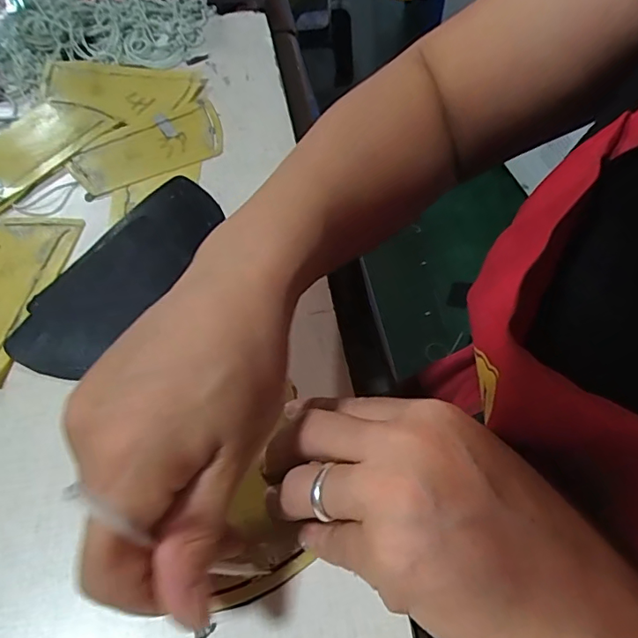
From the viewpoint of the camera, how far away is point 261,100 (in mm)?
420

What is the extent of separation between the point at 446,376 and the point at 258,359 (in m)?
0.229

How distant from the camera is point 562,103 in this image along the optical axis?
253mm

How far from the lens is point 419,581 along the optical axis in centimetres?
16.1

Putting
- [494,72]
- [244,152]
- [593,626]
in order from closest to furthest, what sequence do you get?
1. [593,626]
2. [494,72]
3. [244,152]

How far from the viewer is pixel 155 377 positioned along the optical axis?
0.164 meters

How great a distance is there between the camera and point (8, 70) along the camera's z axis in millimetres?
422

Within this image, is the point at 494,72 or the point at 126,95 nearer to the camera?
the point at 494,72

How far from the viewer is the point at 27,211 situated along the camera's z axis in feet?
1.124

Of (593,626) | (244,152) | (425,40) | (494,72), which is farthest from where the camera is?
(244,152)

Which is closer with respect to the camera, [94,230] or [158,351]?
[158,351]

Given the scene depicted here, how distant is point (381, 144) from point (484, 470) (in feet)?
0.561

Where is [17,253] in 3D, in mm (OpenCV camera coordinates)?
(-194, -42, 322)

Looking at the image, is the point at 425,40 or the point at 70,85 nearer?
the point at 425,40

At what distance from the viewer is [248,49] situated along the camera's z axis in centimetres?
46.5

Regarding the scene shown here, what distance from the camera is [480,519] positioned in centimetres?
16.6

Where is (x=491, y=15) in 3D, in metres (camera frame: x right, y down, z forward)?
(0.090, -0.158, 0.261)

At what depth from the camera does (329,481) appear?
188 millimetres

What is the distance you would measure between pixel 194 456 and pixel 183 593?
0.046m

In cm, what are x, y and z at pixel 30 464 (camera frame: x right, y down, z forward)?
(-14.3, 7.2, 24.9)

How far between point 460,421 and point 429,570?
5.7cm

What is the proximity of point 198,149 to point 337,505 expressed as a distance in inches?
11.46

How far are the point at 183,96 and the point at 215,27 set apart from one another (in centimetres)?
12.8
